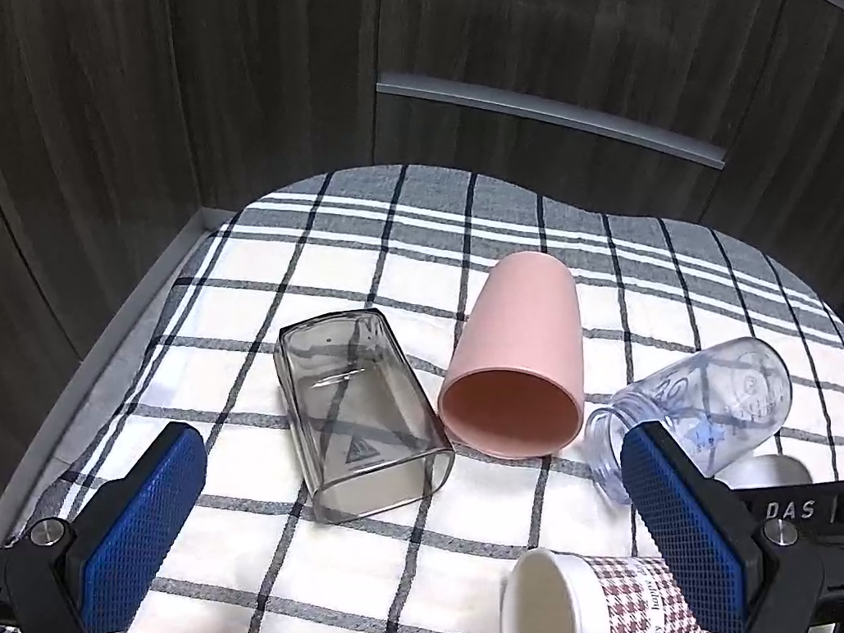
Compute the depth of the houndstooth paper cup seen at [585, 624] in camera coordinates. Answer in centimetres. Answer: 14.2 centimetres
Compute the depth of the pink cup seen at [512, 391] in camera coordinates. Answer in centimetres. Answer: 26.7 centimetres
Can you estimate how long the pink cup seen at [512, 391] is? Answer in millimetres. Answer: 118 millimetres
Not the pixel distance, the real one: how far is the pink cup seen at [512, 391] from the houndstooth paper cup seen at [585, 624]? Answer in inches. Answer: 5.5 inches
